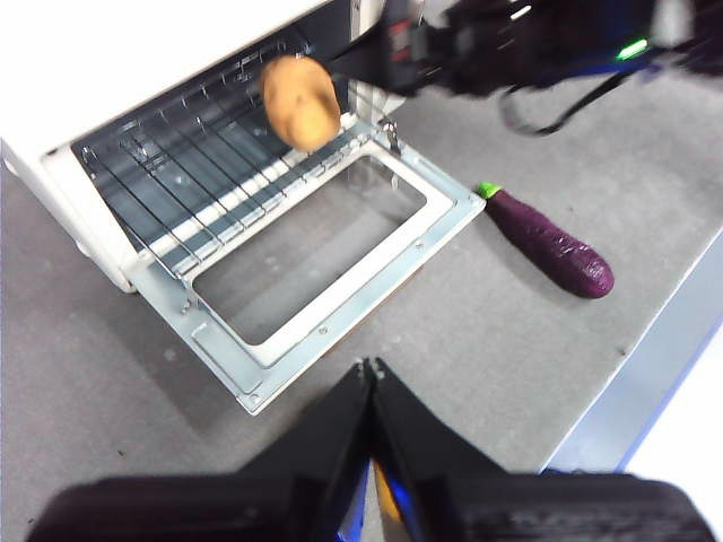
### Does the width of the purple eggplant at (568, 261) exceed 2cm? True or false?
True

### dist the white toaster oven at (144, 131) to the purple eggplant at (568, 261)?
About 43.9cm

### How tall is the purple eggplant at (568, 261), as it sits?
About 3.8cm

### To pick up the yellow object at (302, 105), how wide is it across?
About 6.1cm

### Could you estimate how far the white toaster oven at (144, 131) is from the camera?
About 52.4cm

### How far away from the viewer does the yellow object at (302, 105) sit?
About 41.8cm

